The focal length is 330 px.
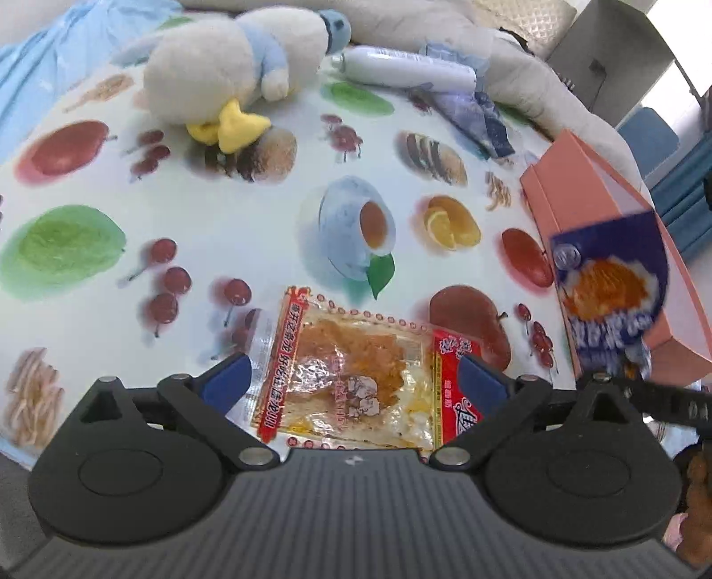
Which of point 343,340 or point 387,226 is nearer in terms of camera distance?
point 343,340

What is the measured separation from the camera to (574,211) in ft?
1.136

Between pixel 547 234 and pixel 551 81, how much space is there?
1.773ft

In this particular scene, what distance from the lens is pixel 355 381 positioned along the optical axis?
19.9cm

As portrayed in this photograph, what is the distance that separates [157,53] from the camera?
181 millimetres

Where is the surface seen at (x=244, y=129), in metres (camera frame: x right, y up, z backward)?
(-0.091, 0.121, -0.239)

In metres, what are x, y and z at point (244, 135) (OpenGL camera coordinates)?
(-0.092, 0.118, -0.243)

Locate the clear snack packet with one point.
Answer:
[356, 379]

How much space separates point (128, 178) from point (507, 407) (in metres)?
0.288

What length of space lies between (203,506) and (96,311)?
0.559 ft

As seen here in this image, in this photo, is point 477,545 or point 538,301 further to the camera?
point 538,301

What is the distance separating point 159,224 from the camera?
0.206 m

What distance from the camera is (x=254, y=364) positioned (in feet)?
0.590

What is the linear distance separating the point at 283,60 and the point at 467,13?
791 mm

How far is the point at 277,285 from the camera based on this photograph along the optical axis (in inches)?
8.57

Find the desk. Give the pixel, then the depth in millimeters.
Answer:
[249, 232], 235 millimeters

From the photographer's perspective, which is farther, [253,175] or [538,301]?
[538,301]

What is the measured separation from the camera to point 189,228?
0.704 feet

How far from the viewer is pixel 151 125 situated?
0.833 feet
